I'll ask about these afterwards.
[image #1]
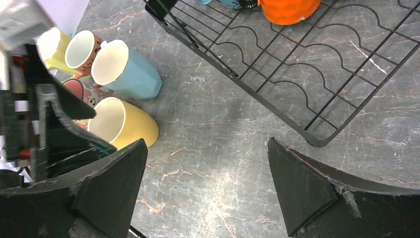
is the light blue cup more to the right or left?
left
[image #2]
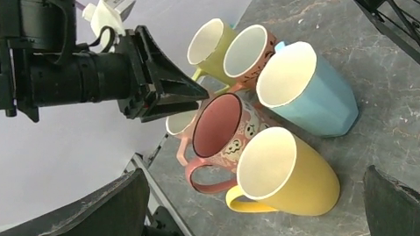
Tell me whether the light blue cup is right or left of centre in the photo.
right
